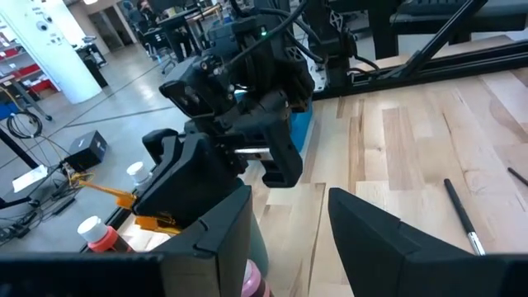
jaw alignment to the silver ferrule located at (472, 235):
Right by 7.9 in, then down by 4.7 in.
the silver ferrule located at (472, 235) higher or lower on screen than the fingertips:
Lower.
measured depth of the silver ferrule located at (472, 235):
10.7 in.
